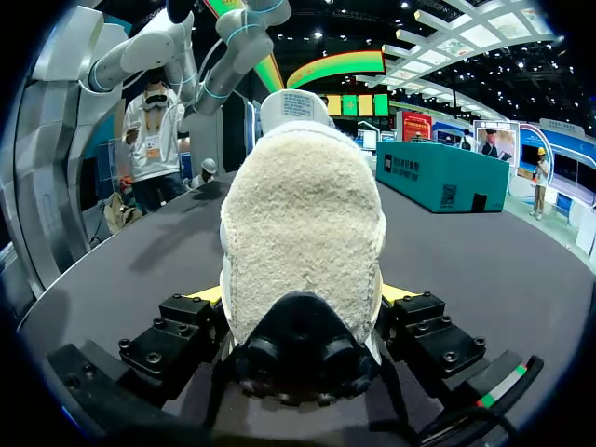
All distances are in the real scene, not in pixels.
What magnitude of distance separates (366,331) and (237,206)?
0.070 meters

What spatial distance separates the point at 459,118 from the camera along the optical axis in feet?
18.822

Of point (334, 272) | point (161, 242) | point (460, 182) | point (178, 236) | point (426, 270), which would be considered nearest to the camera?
point (334, 272)

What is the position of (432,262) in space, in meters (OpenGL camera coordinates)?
(0.148, -0.055, -0.185)

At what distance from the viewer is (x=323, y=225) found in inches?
2.71

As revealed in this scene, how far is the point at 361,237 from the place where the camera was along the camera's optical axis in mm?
69

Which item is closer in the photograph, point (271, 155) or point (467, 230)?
point (271, 155)

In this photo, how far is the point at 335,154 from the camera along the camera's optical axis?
2.81 inches

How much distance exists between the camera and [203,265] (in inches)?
7.46

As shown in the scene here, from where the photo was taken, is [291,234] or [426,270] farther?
[426,270]

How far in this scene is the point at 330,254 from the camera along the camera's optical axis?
6.7cm

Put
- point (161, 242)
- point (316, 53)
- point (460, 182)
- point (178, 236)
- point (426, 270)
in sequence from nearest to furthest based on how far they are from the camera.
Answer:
point (426, 270) → point (161, 242) → point (178, 236) → point (460, 182) → point (316, 53)

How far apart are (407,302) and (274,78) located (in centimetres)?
815.0

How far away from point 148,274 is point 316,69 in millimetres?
8005

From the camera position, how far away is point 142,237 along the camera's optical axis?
24.8 cm

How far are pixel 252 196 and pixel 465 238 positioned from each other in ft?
1.031

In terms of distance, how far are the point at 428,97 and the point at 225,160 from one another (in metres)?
8.480

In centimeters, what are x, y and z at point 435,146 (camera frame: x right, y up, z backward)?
(26.4, 13.4, -31.2)

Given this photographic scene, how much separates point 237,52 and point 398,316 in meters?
0.516

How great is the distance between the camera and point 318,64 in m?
5.833

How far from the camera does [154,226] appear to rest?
0.947 feet

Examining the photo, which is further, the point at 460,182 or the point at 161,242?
the point at 460,182

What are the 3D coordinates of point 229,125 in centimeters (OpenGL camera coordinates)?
(-193.1, 236.2, -461.8)
